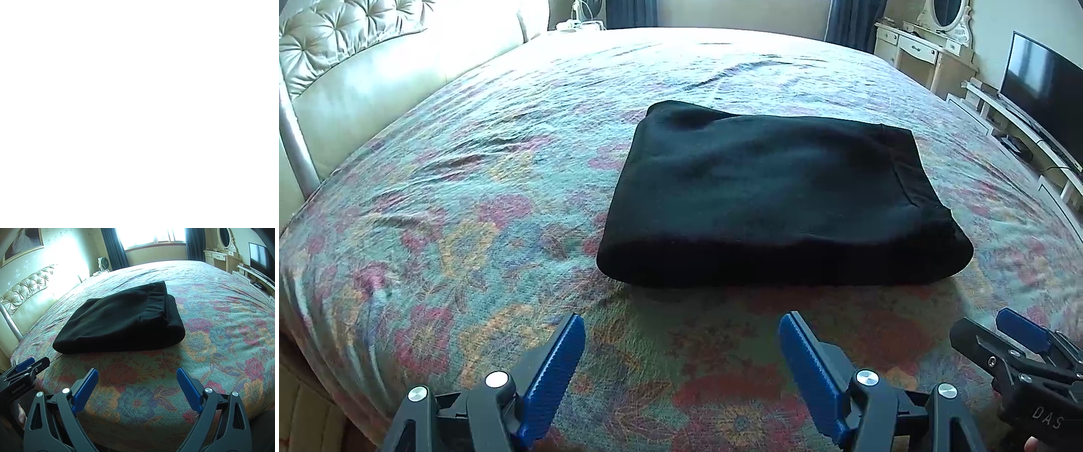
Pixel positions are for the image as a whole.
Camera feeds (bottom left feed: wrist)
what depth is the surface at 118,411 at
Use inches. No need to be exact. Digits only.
5
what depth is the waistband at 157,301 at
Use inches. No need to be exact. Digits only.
9
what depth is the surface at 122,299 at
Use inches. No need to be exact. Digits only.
10
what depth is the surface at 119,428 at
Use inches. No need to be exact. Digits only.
4
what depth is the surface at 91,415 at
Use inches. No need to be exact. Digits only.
5
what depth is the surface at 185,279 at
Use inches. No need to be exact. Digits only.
18
